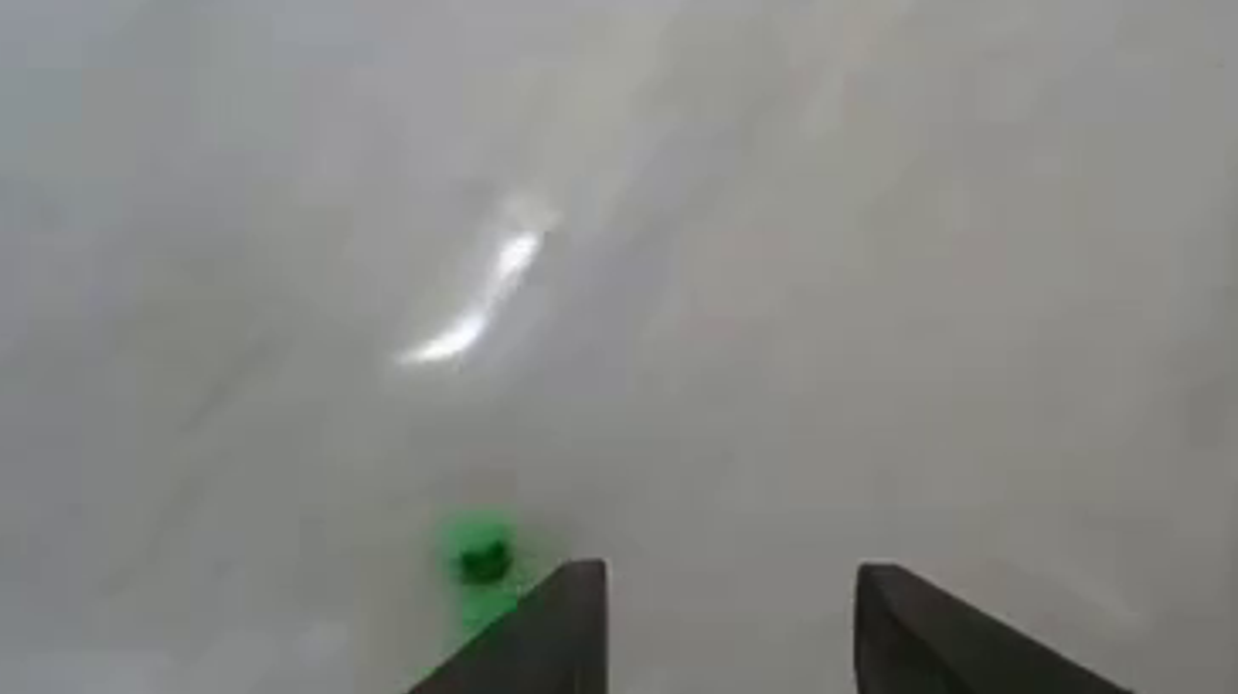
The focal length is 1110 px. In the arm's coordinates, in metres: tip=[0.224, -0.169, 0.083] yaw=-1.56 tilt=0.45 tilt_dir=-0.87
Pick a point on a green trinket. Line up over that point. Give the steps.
Green trinket: pixel (474, 559)
Where the gripper would land: (522, 498)
Error right in the image ≈ -0.008 m
Error up in the image ≈ -0.010 m
Image right, in the arm's axes = (cos(yaw), sin(yaw)) = (cos(-1.56), sin(-1.56)) = (0.011, -1.000)
Image up, in the arm's axes = (-sin(yaw), cos(yaw)) = (1.000, 0.011)
Move = error right × image right + error up × image up = -0.008 × (0.011, -1.000) + (-0.010) × (1.000, 0.011) = (-0.010, 0.008) m
Goal = tip + move = (0.224, -0.169) + (-0.010, 0.008) = (0.214, -0.161) m
Length of the move = √((-0.010)² + 0.008²) = 0.013 m
Lined up to begin with (within 0.02 m)? 0.013 < 0.02, so yes
